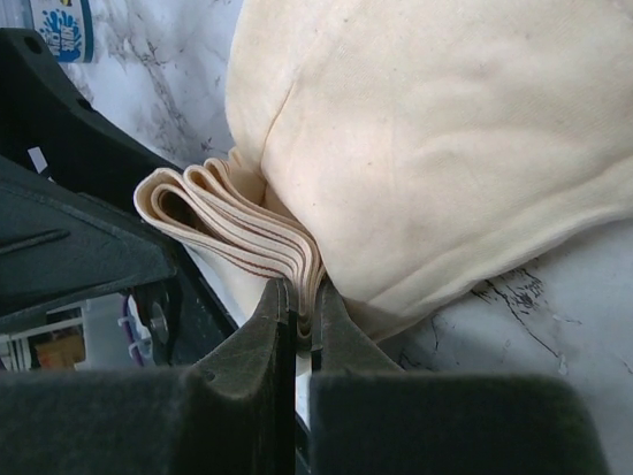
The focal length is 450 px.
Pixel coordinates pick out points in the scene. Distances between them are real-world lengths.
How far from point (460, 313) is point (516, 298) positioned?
0.017m

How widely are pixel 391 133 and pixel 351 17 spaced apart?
27 millimetres

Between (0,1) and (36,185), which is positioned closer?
(36,185)

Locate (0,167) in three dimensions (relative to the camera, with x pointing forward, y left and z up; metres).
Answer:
(0.143, 0.100, 0.022)

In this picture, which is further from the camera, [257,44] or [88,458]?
[257,44]

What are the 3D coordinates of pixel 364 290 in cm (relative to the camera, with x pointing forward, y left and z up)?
(12.0, -1.3, -1.4)

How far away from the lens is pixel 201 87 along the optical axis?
0.711 ft

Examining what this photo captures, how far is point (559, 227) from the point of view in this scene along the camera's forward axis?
0.079 meters

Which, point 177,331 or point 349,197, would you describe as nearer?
point 349,197

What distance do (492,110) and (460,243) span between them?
28mm

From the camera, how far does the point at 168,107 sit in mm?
259

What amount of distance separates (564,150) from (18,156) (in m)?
0.211

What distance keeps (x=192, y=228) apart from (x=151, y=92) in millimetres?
170

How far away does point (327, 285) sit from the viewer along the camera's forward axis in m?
0.134

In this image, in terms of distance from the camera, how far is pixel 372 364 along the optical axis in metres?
0.080

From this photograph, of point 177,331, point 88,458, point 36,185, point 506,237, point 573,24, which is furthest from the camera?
point 177,331

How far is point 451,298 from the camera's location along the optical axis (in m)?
0.107

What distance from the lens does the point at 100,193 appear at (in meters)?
0.204

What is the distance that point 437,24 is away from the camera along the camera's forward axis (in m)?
0.083

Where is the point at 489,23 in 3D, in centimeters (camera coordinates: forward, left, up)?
(7.5, -3.0, 3.6)

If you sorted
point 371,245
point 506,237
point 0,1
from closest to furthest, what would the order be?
point 506,237 → point 371,245 → point 0,1

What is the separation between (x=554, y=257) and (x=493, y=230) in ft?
0.049

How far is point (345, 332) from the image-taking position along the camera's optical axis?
97 mm
